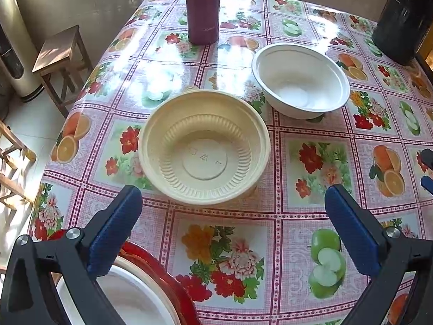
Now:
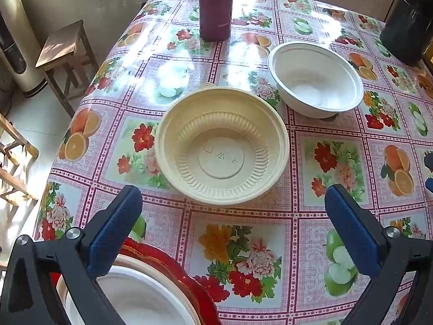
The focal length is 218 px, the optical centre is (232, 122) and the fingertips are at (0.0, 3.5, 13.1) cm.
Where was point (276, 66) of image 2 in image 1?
[261, 68]
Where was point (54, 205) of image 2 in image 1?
[46, 205]
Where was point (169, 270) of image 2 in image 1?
[152, 269]
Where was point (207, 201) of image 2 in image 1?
[189, 202]
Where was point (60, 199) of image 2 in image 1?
[52, 199]
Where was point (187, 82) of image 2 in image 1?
[174, 85]
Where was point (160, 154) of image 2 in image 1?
[143, 156]
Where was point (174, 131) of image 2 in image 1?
[159, 134]
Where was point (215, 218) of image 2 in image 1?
[197, 219]
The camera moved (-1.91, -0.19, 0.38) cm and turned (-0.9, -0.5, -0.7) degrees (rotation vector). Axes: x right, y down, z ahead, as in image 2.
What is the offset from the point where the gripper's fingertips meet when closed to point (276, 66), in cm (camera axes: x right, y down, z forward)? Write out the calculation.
In image 1: (261, 68)
Lens distortion: too large to triangulate
Estimated depth ~ 31.6 cm
Right of the camera ~ 6.6 cm
Down from the camera ~ -8.5 cm
From the fingertips = (right, down, depth) - fingertips = (6.6, -8.5, 31.6) - (0.0, 3.5, 13.1) = (6.6, -12.0, 18.5) cm
Between the fingers? no
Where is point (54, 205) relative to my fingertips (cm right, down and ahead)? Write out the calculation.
In image 1: (46, 205)
Lens distortion: too large to triangulate
Estimated depth ~ 19.2 cm
Right of the camera ~ -22.8 cm
Down from the camera ~ 10.5 cm
From the fingertips = (right, down, depth) - fingertips = (-22.8, 10.5, 19.2) - (0.0, 3.5, 13.1) = (-22.8, 7.0, 6.1) cm
Between the fingers? no
